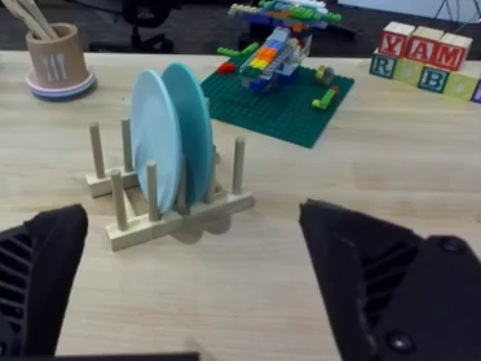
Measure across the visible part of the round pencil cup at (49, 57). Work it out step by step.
Physical span ≈ 5.6 cm
Endpoints: (32, 62), (81, 50)
Span in the image = sqrt((81 - 32)^2 + (62 - 50)^2) = 50 px
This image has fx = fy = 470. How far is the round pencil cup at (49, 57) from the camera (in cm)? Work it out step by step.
Distance from the camera = focal length * physical span / span in the image = 470 * 5.6 / 50 = 52.6 cm
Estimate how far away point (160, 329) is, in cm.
32.0
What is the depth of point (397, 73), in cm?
57.6
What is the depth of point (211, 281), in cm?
35.1
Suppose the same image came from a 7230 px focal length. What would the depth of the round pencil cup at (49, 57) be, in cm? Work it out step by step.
Distance from the camera = focal length * physical span / span in the image = 7230 * 5.6 / 50 = 809.8 cm
